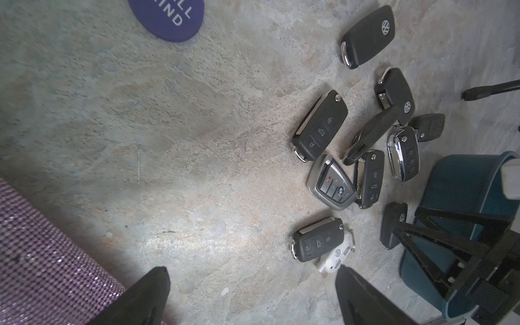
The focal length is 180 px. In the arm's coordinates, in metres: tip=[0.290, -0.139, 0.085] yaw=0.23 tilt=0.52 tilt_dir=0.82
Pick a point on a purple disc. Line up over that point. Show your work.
Purple disc: at (172, 18)
Spot straight below the gripper: (218, 216)
Error right in the picture: about -0.026 m
Error up in the picture: about 0.136 m
Picture right, in the arm's axes = (cos(yaw), sin(yaw)) = (cos(0.23), sin(0.23)) = (0.974, 0.228)
Picture up, in the arm's axes = (-sin(yaw), cos(yaw)) = (-0.228, 0.974)
Move = error right * picture right + error up * picture up = -0.026 * (0.974, 0.228) + 0.136 * (-0.228, 0.974) = (-0.056, 0.127) m
New position = tip + move = (0.290, -0.139) + (-0.056, 0.127) = (0.234, -0.012) m
Length of the move = sqrt((-0.056)^2 + 0.127^2) = 0.139 m
Already lined up (within 0.02 m)? 0.139 >= 0.02, so no
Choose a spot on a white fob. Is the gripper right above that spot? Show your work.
White fob: at (331, 260)
Spot straight below the gripper: (218, 216)
Error right in the picture: about 0.130 m
Error up in the picture: about -0.073 m
Picture right, in the arm's axes = (cos(yaw), sin(yaw)) = (cos(0.23), sin(0.23)) = (0.974, 0.228)
Picture up, in the arm's axes = (-sin(yaw), cos(yaw)) = (-0.228, 0.974)
Move = error right * picture right + error up * picture up = 0.130 * (0.974, 0.228) + (-0.073) * (-0.228, 0.974) = (0.143, -0.041) m
New position = tip + move = (0.290, -0.139) + (0.143, -0.041) = (0.433, -0.180) m
Length of the move = sqrt(0.143^2 + (-0.041)^2) = 0.149 m
Lined up (within 0.02 m)? 0.149 >= 0.02, so no
